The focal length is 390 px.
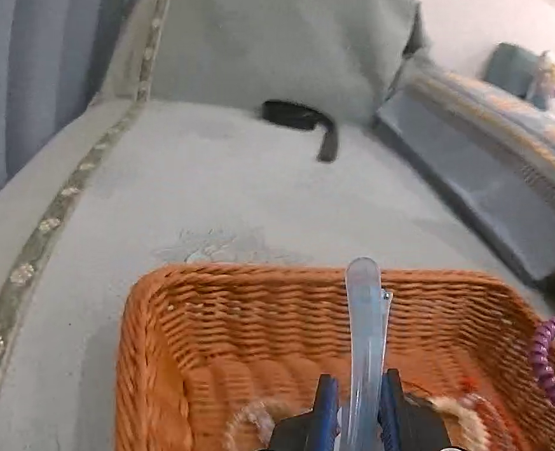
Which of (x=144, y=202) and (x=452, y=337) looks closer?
(x=452, y=337)

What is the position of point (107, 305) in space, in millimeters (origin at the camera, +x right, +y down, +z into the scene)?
(-137, 56, 284)

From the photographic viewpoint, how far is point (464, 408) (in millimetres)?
213

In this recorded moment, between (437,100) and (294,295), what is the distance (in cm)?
78.0

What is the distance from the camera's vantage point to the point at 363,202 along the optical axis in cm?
55.4

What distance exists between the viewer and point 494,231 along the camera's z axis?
1.789ft

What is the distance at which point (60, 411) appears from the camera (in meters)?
0.197

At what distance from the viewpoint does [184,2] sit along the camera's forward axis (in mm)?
882

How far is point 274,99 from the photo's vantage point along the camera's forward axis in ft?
3.249

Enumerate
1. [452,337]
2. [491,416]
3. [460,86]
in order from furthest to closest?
[460,86]
[452,337]
[491,416]

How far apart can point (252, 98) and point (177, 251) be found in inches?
28.21

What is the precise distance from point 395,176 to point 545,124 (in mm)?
315

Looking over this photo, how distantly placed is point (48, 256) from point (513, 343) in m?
0.415

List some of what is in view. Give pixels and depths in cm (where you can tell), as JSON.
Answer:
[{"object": "pale blue hair clip", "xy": [365, 352], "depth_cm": 12.8}, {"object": "black strap", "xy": [301, 119], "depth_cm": 90.0}, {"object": "wicker basket", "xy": [158, 377], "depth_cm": 18.8}, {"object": "clear bracelet", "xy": [250, 428]}]

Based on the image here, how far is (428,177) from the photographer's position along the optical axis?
78.0 cm

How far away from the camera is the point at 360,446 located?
10.7cm

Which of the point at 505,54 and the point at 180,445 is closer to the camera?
the point at 180,445

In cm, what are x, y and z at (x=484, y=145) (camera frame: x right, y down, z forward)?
(37.9, -16.5, 65.6)
